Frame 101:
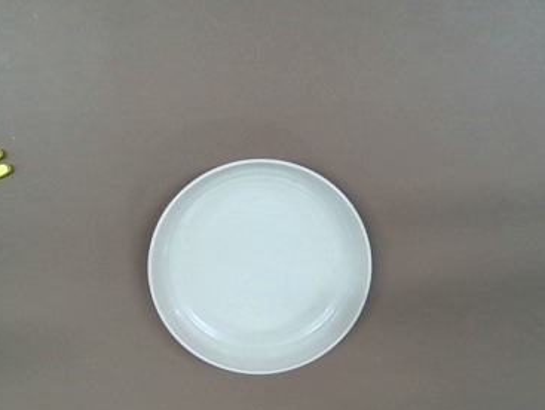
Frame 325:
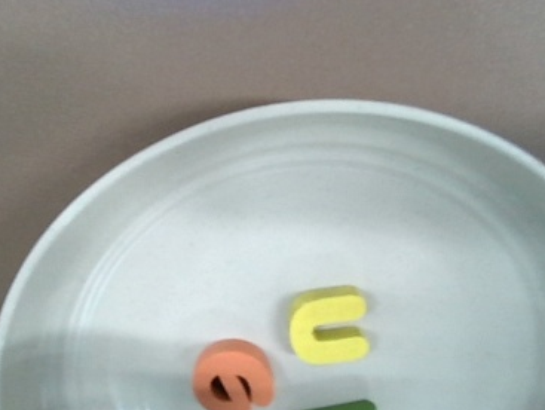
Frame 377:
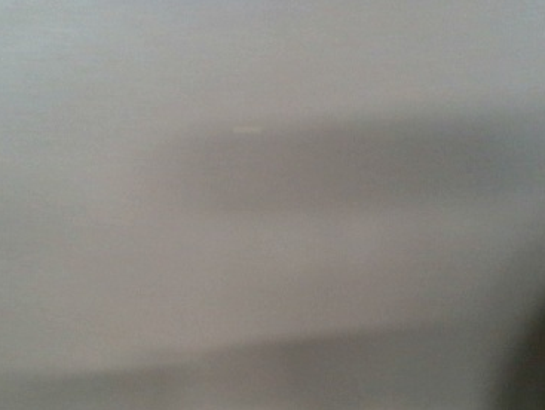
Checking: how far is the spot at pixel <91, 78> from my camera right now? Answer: 7.8 in
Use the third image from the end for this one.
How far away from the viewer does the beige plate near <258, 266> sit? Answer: 20.7 in
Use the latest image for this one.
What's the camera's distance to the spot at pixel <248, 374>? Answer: 8.8 in
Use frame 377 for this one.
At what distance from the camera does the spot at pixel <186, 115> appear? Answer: 8.0 in
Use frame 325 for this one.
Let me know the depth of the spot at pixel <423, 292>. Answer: 7.1 in
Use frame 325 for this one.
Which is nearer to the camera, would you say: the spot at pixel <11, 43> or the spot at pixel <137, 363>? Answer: The spot at pixel <11, 43>
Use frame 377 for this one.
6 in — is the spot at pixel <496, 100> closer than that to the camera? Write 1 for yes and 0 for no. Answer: 0
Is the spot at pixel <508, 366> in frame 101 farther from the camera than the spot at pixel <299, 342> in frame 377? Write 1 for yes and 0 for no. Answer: 1
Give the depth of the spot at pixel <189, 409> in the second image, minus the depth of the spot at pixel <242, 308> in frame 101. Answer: -13.5 in
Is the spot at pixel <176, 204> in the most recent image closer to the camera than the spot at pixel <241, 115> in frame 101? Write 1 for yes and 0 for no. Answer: 1
